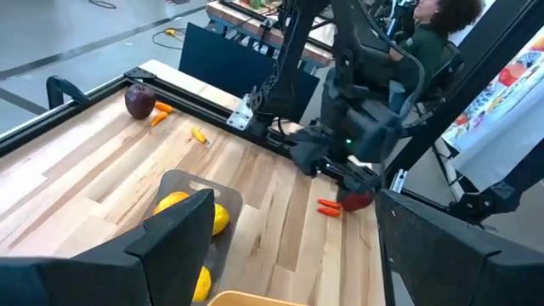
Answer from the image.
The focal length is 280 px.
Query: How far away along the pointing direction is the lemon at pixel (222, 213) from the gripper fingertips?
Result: Estimated 319 mm.
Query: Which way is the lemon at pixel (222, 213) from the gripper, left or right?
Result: The lemon at pixel (222, 213)? left.
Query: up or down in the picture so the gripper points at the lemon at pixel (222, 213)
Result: Camera frame says down.
